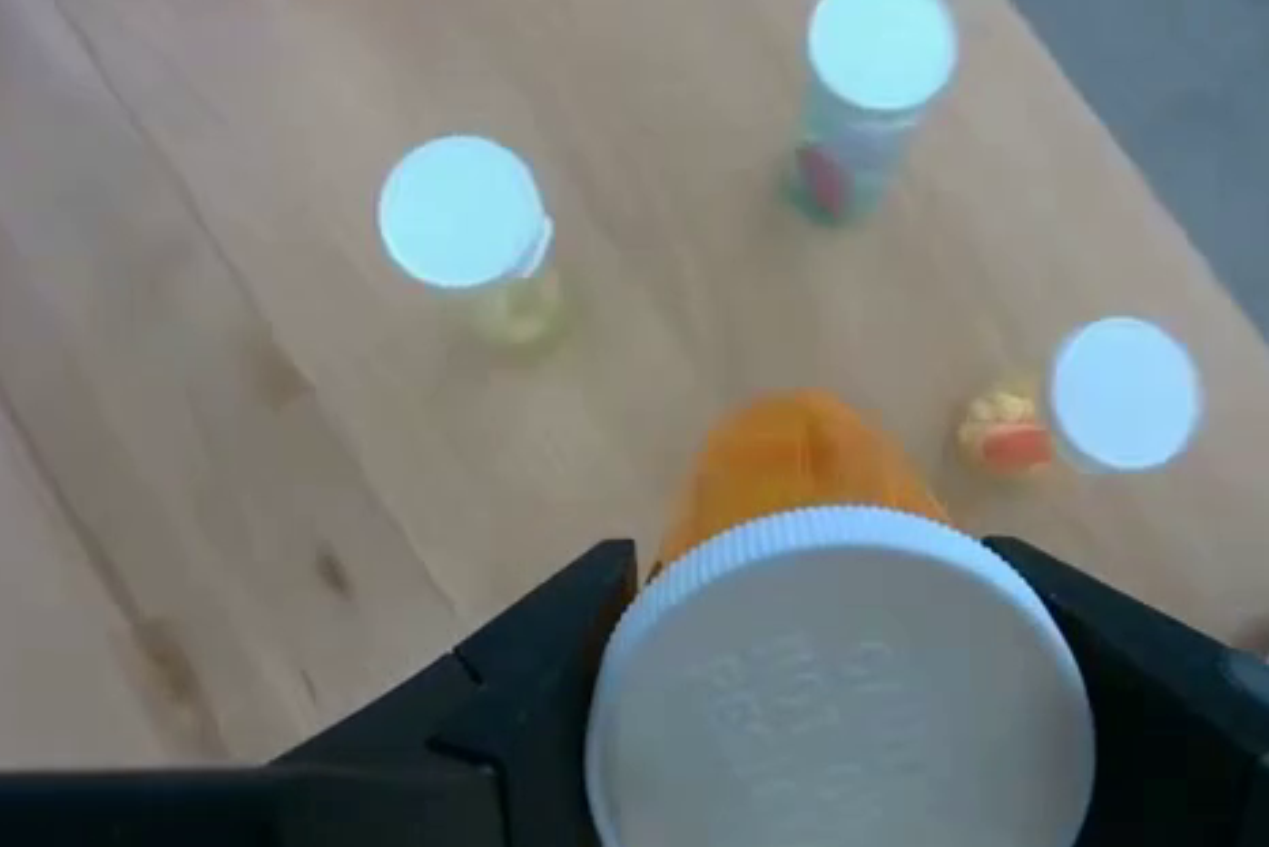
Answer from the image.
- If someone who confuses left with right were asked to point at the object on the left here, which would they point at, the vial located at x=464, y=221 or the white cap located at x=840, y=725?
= the white cap
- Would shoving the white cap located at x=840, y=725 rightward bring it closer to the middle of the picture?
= no
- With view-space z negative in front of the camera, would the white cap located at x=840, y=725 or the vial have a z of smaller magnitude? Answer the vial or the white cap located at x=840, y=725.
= the white cap
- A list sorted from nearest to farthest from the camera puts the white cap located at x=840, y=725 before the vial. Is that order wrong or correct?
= correct
